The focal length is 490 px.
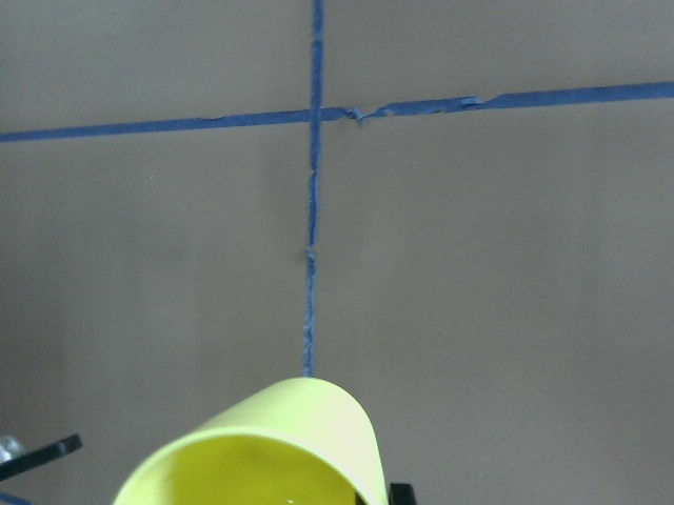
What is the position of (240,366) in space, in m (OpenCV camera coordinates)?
(-0.083, 0.099, 0.414)

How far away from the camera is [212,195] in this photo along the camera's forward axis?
419mm

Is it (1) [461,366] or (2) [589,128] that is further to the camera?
(1) [461,366]

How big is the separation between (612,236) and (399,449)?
0.712 feet

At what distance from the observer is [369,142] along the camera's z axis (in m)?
0.375

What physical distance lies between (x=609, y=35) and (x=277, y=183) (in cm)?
25.8

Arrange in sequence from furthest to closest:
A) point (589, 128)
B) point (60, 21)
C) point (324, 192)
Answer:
1. point (60, 21)
2. point (324, 192)
3. point (589, 128)

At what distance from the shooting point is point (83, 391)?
0.470m

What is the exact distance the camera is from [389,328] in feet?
1.224

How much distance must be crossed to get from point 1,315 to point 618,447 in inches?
22.42

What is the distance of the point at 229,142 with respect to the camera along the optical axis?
0.413 metres

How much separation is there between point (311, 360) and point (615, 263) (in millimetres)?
232

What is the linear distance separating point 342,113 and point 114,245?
9.73 inches

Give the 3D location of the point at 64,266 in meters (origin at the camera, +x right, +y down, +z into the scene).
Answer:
(-0.266, 0.015, 0.474)

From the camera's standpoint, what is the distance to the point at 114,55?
44.9 centimetres

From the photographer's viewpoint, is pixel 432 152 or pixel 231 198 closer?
pixel 432 152

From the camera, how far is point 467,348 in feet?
1.165

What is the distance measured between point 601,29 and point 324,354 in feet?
0.995

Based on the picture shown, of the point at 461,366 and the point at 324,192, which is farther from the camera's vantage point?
the point at 324,192

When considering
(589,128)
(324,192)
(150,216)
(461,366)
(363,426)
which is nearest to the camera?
(363,426)

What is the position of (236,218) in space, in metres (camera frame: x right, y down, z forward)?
(-0.086, -0.028, 0.413)

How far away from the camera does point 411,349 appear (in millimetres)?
368

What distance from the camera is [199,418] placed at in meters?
0.429
